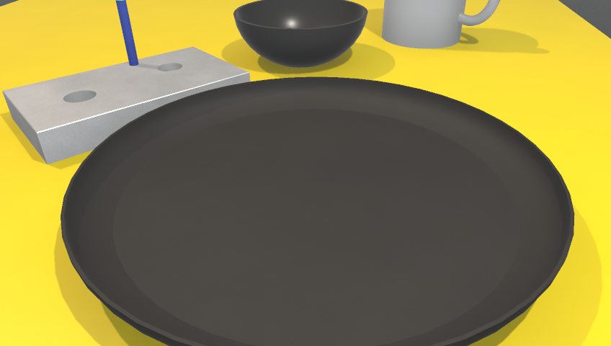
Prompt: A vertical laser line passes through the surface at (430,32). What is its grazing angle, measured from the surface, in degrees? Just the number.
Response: 0

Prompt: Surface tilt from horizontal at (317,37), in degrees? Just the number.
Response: 76

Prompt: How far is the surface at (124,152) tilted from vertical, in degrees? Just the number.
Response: 49

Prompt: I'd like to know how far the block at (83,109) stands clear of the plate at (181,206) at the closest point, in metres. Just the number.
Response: 0.013

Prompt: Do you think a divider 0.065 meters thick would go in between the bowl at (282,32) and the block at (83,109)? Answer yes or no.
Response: No

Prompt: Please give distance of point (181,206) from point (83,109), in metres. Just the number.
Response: 0.119

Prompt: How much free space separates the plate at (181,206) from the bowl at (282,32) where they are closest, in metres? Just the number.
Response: 0.054

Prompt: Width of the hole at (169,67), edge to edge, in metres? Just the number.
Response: 0.019

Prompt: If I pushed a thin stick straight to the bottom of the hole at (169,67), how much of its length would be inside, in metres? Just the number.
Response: 0.005

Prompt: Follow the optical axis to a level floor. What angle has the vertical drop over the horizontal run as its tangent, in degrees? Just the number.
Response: 32

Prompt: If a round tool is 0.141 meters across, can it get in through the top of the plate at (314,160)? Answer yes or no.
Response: Yes

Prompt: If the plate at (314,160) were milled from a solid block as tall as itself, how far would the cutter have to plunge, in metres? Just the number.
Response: 0.018

